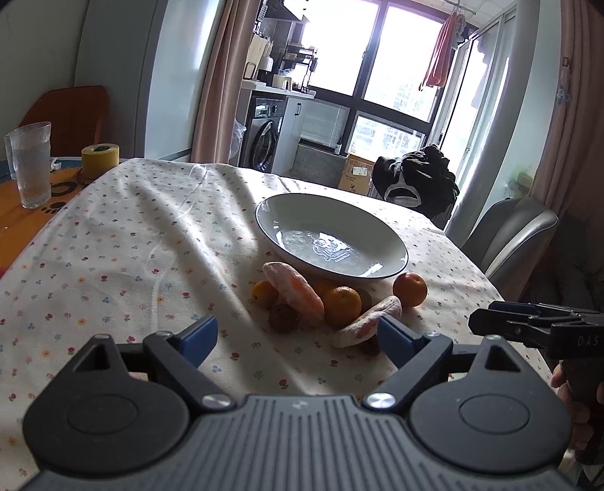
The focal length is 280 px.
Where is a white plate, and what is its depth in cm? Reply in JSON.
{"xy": [324, 236], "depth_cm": 40.5}
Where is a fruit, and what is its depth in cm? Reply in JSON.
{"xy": [410, 287], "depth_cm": 30.4}
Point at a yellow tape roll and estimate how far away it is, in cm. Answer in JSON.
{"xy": [101, 157], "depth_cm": 39.6}
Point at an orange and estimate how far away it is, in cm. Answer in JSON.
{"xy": [342, 302], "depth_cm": 25.4}
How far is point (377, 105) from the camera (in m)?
2.472
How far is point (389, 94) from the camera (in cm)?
238.9
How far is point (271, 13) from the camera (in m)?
1.638
